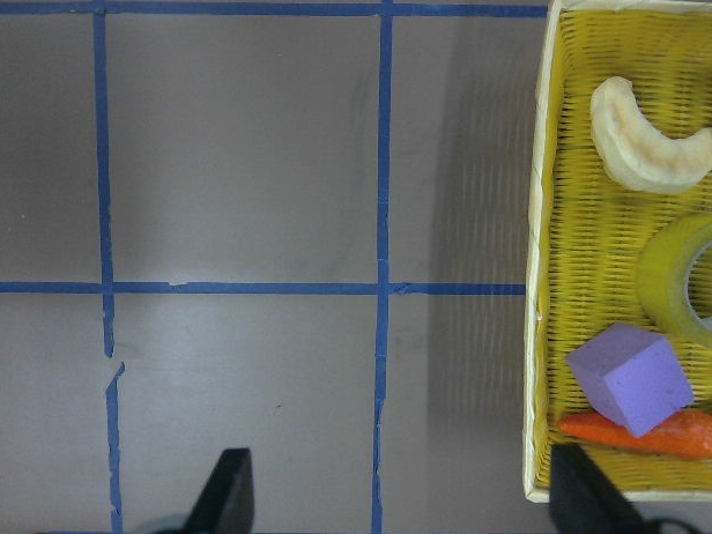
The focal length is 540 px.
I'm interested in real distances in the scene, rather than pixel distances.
Input: Point 299,303 and point 180,97: distance? Tell me briefly.
Output: The estimated distance from point 180,97 to point 299,303 is 20.5 centimeters.
Input: Camera-to-point 560,143 range? Use a full sentence.
Output: The estimated depth of point 560,143 from the camera is 46.2 centimeters.
Input: How far off is point 213,212 from whoever took this picture? Tell me briefly.
Output: The distance between the lens and point 213,212 is 47.2 centimeters.
Input: From the camera, how far is point 502,417? Tell me briefly.
Output: The distance between the lens and point 502,417 is 49.6 centimeters.
Input: Point 121,69 from point 213,212, distance? Tell me briefly.
Output: The Euclidean distance from point 121,69 to point 213,212 measures 14.1 centimeters.
Input: Tell me the distance from the camera to point 299,303. Tell me briefly.
Output: The scene depth at point 299,303 is 48.2 centimeters.
Input: At what distance from the camera does point 121,69 appear? Use a full sentence.
Output: In this image, the depth of point 121,69 is roughly 45.7 centimeters.
Input: how far away is point 50,261 from the camera in this shot
Tell me briefly.
Output: The camera is separated from point 50,261 by 47.8 centimeters.
